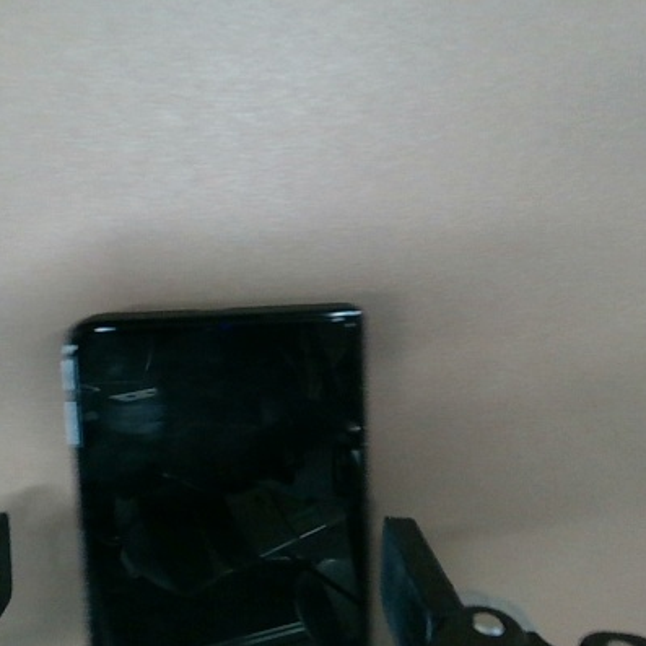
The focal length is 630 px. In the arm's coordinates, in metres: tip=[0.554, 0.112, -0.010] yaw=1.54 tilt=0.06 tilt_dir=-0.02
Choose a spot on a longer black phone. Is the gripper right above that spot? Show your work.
Longer black phone: pixel (217, 488)
Where the gripper would land: (198, 530)
Gap right in the image ≈ 0.005 m
Gap up in the image ≈ 0.019 m
Image right, in the arm's axes = (cos(yaw), sin(yaw)) = (cos(1.54), sin(1.54)) = (0.031, 1.000)
Image up, in the arm's axes = (-sin(yaw), cos(yaw)) = (-1.000, 0.031)
Move = gap right × image right + gap up × image up = 0.005 × (0.031, 1.000) + 0.019 × (-1.000, 0.031) = (-0.019, 0.006) m
Target = tip + move = (0.554, 0.112) + (-0.019, 0.006) = (0.535, 0.118) m
Distance to move = √((-0.019)² + 0.006²) = 0.01992 m
Lined up (within 0.02 m)? 0.01992 < 0.02, so yes
